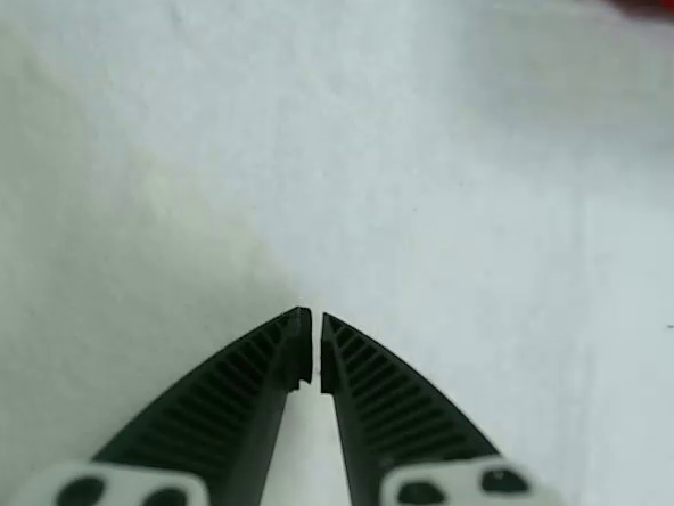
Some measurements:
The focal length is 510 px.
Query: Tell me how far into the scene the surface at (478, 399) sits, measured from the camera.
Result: 0.143 m
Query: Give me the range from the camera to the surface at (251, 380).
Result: 0.105 m
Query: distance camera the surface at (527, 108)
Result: 0.152 m
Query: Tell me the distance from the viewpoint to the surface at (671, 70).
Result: 0.155 m
